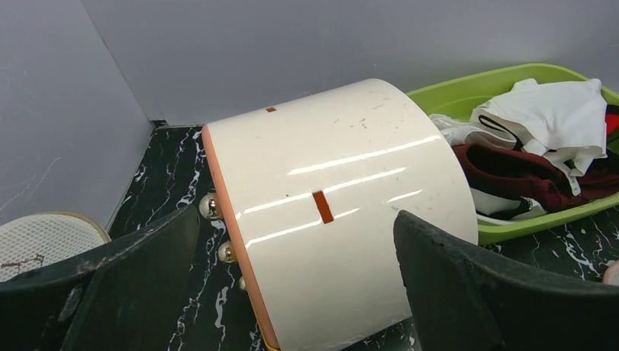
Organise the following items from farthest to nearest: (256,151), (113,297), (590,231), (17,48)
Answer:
(590,231) > (17,48) > (256,151) > (113,297)

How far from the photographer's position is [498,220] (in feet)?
1.273

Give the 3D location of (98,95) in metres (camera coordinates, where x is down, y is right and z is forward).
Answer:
(-0.134, -0.355, 0.540)

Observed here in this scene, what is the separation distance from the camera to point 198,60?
58.5 centimetres

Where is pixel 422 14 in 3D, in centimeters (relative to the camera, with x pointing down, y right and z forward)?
(-25.4, 17.9, 52.5)

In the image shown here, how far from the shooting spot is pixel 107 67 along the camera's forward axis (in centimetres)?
56.1

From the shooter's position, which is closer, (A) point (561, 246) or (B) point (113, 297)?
(B) point (113, 297)

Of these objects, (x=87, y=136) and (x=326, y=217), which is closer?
(x=326, y=217)

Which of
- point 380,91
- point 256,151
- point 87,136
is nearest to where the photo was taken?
point 256,151

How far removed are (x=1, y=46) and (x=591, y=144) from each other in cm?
73.9

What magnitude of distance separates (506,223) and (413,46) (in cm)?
33.1

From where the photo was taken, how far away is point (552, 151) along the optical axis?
472 mm

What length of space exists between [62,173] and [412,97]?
0.551 metres

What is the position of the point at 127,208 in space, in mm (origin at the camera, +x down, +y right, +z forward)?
(54, -301, 532)

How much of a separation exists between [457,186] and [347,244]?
9.0 cm

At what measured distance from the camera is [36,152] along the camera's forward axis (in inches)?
16.68

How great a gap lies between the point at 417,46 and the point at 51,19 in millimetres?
560

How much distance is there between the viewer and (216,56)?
58.0 centimetres

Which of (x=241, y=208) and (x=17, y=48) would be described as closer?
(x=241, y=208)

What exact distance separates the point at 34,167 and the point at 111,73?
9.02 inches

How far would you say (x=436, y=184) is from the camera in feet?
0.763

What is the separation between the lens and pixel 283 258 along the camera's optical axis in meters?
0.206

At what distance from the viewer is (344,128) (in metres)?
0.252
